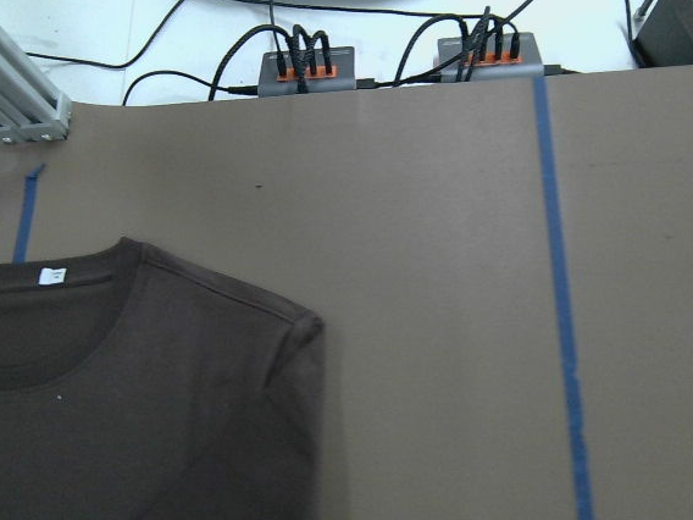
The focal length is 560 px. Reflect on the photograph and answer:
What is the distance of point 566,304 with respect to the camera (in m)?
0.385

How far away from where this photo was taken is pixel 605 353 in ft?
1.222

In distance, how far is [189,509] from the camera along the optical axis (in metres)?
0.363

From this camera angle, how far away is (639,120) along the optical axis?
422 millimetres

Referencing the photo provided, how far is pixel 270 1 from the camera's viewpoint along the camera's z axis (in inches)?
23.77

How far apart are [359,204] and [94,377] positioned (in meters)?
0.227

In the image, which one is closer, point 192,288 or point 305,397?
point 305,397

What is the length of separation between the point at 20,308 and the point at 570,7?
58.0cm

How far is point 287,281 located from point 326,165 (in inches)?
3.76

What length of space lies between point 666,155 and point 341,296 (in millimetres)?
255

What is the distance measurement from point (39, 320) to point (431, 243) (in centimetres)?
29.3

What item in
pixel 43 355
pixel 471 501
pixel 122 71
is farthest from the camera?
pixel 122 71

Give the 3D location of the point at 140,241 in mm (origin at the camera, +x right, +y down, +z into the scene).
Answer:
(-156, -14, 426)

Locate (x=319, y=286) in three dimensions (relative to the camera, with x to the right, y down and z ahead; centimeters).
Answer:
(-2.0, 1.9, 40.4)

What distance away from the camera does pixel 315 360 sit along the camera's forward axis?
383 millimetres

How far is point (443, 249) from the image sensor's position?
404 millimetres

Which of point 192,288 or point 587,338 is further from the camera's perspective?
point 192,288

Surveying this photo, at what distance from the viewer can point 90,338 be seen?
404mm

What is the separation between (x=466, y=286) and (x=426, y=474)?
0.128m

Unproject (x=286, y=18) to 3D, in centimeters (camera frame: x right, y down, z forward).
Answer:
(-6.5, -25.8, 60.6)

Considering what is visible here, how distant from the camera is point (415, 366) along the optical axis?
380 millimetres

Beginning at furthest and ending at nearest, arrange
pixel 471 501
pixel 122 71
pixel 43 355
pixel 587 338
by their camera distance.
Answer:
pixel 122 71
pixel 43 355
pixel 587 338
pixel 471 501

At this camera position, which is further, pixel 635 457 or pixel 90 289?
pixel 90 289
